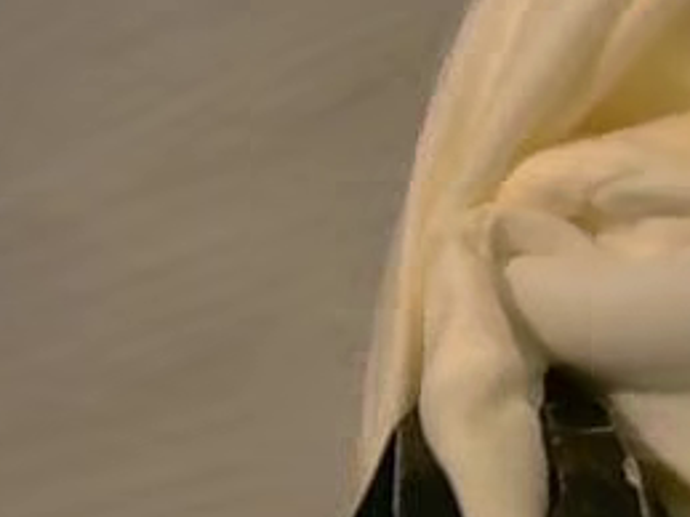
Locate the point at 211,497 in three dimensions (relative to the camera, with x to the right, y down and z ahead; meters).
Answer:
(-0.098, 0.179, 0.821)

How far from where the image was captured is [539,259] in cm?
10.1

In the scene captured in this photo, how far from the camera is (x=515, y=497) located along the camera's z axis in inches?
3.10

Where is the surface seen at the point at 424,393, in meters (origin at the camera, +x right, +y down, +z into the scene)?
(0.007, 0.012, 0.093)

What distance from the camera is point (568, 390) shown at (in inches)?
3.67

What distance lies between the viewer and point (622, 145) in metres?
0.106

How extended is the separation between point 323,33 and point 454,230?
754 millimetres

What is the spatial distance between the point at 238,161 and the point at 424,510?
0.791m

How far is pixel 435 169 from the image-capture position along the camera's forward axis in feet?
0.371

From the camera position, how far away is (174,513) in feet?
2.749

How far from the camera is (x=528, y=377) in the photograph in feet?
0.300

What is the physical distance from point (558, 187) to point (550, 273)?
12mm

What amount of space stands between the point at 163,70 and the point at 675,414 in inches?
34.08

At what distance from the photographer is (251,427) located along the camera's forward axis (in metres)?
0.810

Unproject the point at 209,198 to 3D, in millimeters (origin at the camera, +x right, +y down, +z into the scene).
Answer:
(-105, -45, 872)

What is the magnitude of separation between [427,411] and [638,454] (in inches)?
0.74

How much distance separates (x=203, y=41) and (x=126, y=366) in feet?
0.879

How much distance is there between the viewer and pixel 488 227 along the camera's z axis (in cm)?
10.5
